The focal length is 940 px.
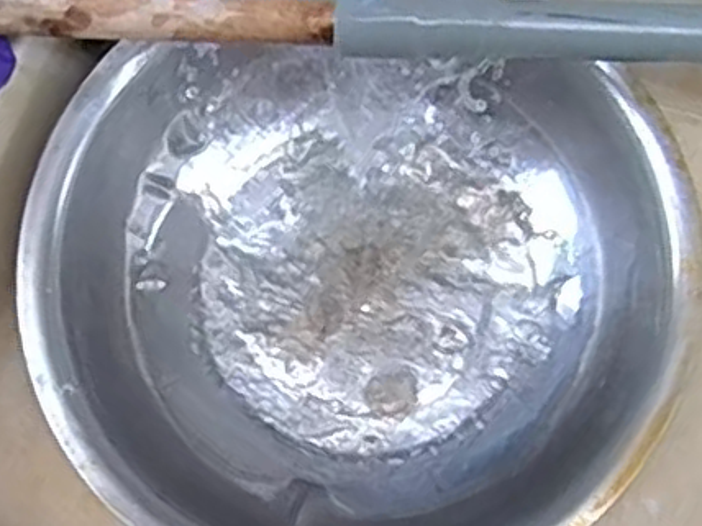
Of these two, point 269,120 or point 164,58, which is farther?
point 269,120

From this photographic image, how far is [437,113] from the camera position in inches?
27.78

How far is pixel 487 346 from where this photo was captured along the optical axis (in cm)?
68.0

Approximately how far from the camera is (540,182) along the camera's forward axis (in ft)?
2.307

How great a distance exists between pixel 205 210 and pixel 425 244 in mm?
164

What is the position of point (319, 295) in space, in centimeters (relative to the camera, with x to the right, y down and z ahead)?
(-2.3, 2.4, 69.4)

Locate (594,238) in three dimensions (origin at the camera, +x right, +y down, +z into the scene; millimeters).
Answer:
(174, -18, 665)

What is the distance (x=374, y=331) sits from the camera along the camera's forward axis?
688mm

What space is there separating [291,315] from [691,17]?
0.343m

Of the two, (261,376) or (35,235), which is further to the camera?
(261,376)

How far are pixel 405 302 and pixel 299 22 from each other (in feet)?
0.824

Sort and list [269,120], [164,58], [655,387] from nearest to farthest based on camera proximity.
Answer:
[655,387] → [164,58] → [269,120]

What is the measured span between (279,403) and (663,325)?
270 millimetres

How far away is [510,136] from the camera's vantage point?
704 mm

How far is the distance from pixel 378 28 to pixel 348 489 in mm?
316

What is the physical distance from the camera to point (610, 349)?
618mm

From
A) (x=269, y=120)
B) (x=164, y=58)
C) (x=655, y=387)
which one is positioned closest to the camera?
(x=655, y=387)

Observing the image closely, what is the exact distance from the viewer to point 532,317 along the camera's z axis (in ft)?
2.229

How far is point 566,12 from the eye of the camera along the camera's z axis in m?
0.498

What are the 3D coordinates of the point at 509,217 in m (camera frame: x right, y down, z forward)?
(0.119, -0.034, 0.700)

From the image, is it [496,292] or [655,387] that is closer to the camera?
[655,387]

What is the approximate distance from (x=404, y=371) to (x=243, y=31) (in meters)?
0.280

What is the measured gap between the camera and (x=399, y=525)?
2.077 ft
